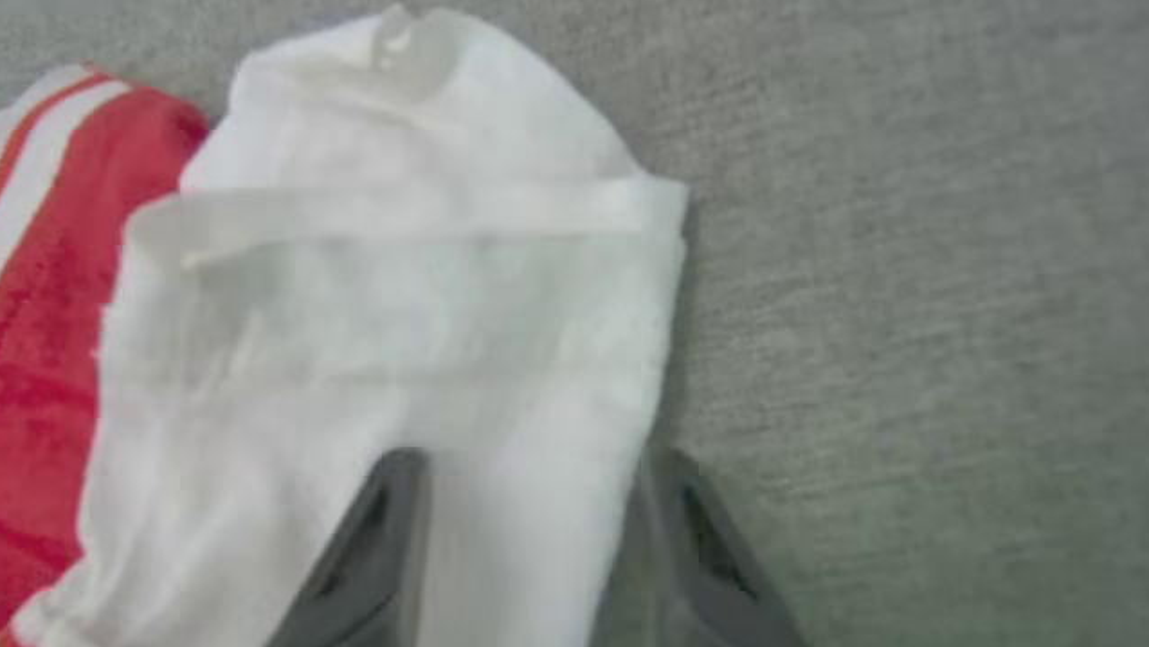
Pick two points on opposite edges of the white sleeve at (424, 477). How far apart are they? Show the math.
Real size ≈ 7.4 cm
Edges: (101, 349), (613, 552)
Size in pixels = √((613 - 101)² + (552 - 349)²) = 551 px
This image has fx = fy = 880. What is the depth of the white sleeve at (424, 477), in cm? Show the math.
Distance = focal length × real size / size in pixels = 880 × 7.4 / 551 = 11.8 cm
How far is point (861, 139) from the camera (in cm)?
11.7
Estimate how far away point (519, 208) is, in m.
0.122
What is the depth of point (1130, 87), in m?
0.109
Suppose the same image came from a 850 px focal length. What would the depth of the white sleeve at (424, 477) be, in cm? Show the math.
Distance = focal length × real size / size in pixels = 850 × 7.4 / 551 = 11.4 cm
